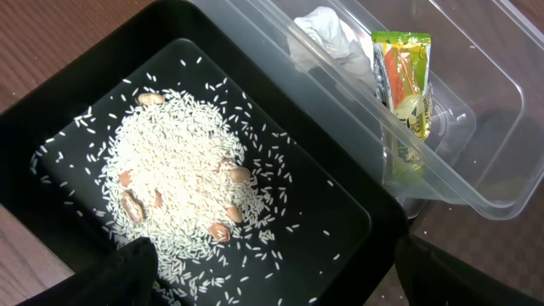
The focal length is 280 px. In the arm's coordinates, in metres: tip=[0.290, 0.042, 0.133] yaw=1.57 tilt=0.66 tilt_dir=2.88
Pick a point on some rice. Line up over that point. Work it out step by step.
Rice: at (178, 187)
Going straight down, the gripper lands at: (239, 222)
Error right in the picture ~ -0.050 m
Error up in the picture ~ 0.029 m
Picture right, in the arm's axes = (cos(yaw), sin(yaw)) = (cos(1.57), sin(1.57)) = (0.001, 1.000)
Picture up, in the arm's axes = (-sin(yaw), cos(yaw)) = (-1.000, 0.001)
Move = error right * picture right + error up * picture up = -0.050 * (0.001, 1.000) + 0.029 * (-1.000, 0.001) = (-0.029, -0.050) m
New position = tip + move = (0.290, 0.042) + (-0.029, -0.050) = (0.261, -0.008) m
Distance to move = sqrt((-0.029)**2 + (-0.050)**2) = 0.058 m
Already lined up (within 0.02 m)? 0.058 >= 0.02, so no
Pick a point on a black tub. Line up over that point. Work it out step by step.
Black tub: at (345, 225)
Going straight down, the gripper lands at: (239, 222)
Error right in the picture ~ 0.094 m
Error up in the picture ~ -0.002 m
Picture right, in the arm's axes = (cos(yaw), sin(yaw)) = (cos(1.57), sin(1.57)) = (0.001, 1.000)
Picture up, in the arm's axes = (-sin(yaw), cos(yaw)) = (-1.000, 0.001)
Move = error right * picture right + error up * picture up = 0.094 * (0.001, 1.000) + (-0.002) * (-1.000, 0.001) = (0.002, 0.094) m
New position = tip + move = (0.290, 0.042) + (0.002, 0.094) = (0.292, 0.136) m
Distance to move = sqrt(0.002**2 + 0.094**2) = 0.094 m
Already lined up (within 0.02 m)? 0.094 >= 0.02, so no
